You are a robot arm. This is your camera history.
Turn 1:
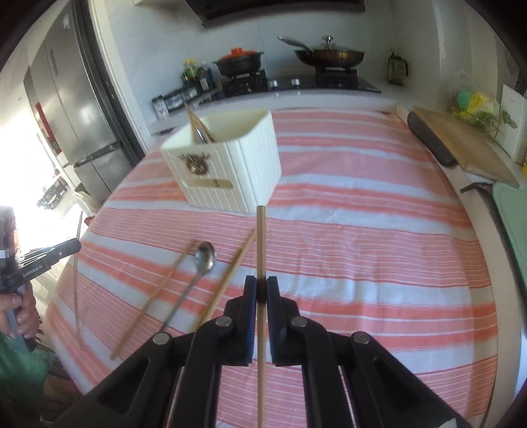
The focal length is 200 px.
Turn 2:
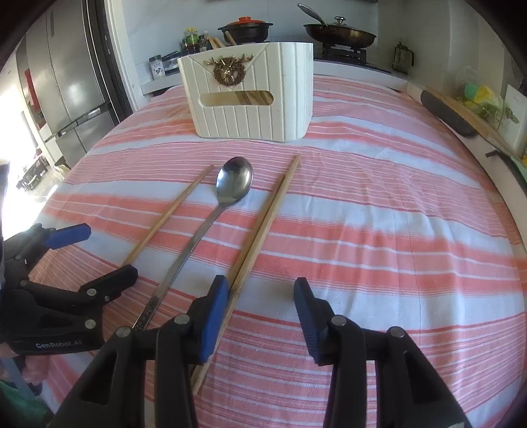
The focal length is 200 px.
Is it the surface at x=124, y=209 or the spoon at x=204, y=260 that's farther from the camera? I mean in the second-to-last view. The surface at x=124, y=209 is farther.
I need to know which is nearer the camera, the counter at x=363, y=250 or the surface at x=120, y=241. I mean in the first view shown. The counter at x=363, y=250 is closer.
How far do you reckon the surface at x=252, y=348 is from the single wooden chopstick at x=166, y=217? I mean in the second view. Straight line: 13.3 cm.
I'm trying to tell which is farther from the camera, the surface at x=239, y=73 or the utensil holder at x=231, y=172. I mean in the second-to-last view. the surface at x=239, y=73
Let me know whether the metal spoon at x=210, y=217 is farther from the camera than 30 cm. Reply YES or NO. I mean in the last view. NO
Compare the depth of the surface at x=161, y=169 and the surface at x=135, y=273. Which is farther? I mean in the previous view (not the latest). My answer is the surface at x=161, y=169.
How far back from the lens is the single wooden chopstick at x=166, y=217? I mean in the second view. The depth is 17.2 cm.
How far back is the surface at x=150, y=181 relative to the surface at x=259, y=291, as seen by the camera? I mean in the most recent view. Depth difference is 8.4 cm.
